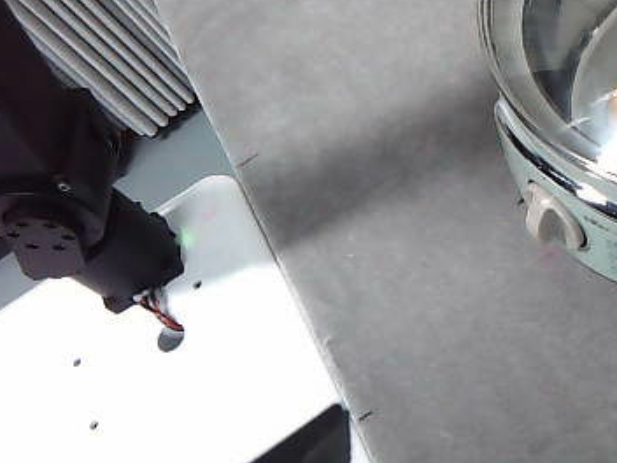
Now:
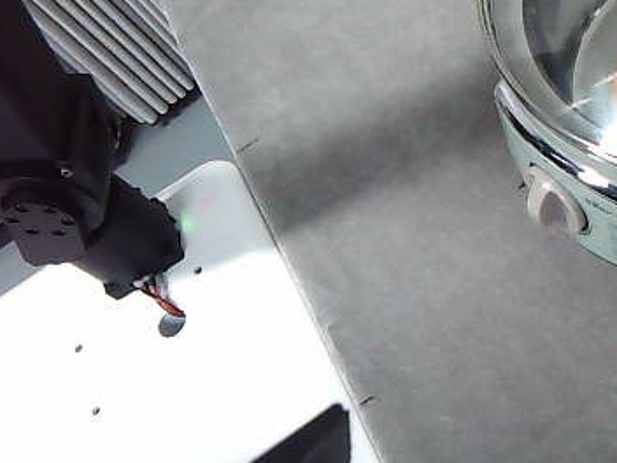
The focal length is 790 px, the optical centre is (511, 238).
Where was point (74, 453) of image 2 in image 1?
out of view
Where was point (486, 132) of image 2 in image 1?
[485, 148]
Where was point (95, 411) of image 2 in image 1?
[93, 425]
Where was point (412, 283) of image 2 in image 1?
[411, 298]
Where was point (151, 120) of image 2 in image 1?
[151, 133]
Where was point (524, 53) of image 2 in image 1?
[524, 70]
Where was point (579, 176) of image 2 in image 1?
[577, 193]
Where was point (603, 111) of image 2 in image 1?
[602, 129]
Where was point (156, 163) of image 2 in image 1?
[156, 177]
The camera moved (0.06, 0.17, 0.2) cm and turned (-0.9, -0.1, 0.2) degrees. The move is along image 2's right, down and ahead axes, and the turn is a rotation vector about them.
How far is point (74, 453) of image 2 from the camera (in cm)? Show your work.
Match in image 1: out of view, so can't triangulate
Depth ~ 49.2 cm
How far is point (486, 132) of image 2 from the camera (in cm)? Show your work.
Match in image 1: (485, 148)
Lens distortion: small
Corrected for the turn = (485, 148) rotated by (0.9, 0.1, -0.2) degrees = (486, 136)
Shift in y = 136 - 132 = 4 px, too small to triangulate
Depth ~ 51.6 cm
